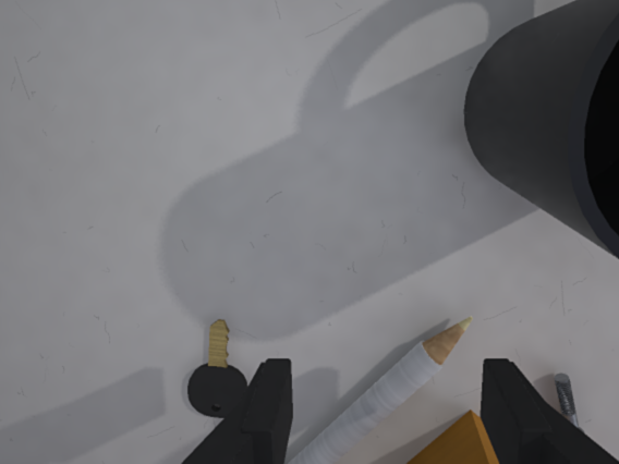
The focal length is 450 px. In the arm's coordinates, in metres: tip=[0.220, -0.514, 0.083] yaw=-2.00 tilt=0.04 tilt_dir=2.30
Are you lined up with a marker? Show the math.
Marker: at (381, 398)
Spot straight below the gripper: (380, 318)
Offset right in the picture ≈ 0.001 m
Offset up in the picture ≈ -0.028 m
Picture right, in the arm's axes = (cos(yaw), sin(yaw)) = (cos(-2.00), sin(-2.00)) = (-0.416, -0.909)
Picture up, in the arm's axes = (-sin(yaw), cos(yaw)) = (0.909, -0.416)
Move = offset right * picture right + offset up * picture up = 0.001 * (-0.416, -0.909) + (-0.028) * (0.909, -0.416) = (-0.026, 0.011) m
Target = tip + move = (0.220, -0.514) + (-0.026, 0.011) = (0.194, -0.503) m
Length of the move = sqrt((-0.026)^2 + 0.011^2) = 0.028 m
Lined up (within 0.02 m)? 0.028 >= 0.02, so no
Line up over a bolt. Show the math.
Bolt: at (566, 398)
Spot straight below the gripper: (380, 318)
Offset right in the picture ≈ 0.077 m
Offset up in the picture ≈ -0.031 m
Picture right, in the arm's axes = (cos(yaw), sin(yaw)) = (cos(-2.00), sin(-2.00)) = (-0.416, -0.909)
Picture up, in the arm's axes = (-sin(yaw), cos(yaw)) = (0.909, -0.416)
Move = offset right * picture right + offset up * picture up = 0.077 * (-0.416, -0.909) + (-0.031) * (0.909, -0.416) = (-0.060, -0.057) m
Target = tip + move = (0.220, -0.514) + (-0.060, -0.057) = (0.160, -0.571) m
Length of the move = sqrt((-0.060)^2 + (-0.057)^2) = 0.083 m
Lined up before moving (within 0.02 m)? 0.083 >= 0.02, so no
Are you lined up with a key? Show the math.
Key: at (216, 378)
Spot straight below the gripper: (380, 318)
Offset right in the picture ≈ -0.070 m
Offset up in the picture ≈ -0.027 m
Picture right, in the arm's axes = (cos(yaw), sin(yaw)) = (cos(-2.00), sin(-2.00)) = (-0.416, -0.909)
Picture up, in the arm's axes = (-sin(yaw), cos(yaw)) = (0.909, -0.416)
Move = offset right * picture right + offset up * picture up = -0.070 * (-0.416, -0.909) + (-0.027) * (0.909, -0.416) = (0.005, 0.075) m
Target = tip + move = (0.220, -0.514) + (0.005, 0.075) = (0.225, -0.439) m
Length of the move = sqrt(0.005^2 + 0.075^2) = 0.075 m
Lined up (within 0.02 m)? 0.075 >= 0.02, so no
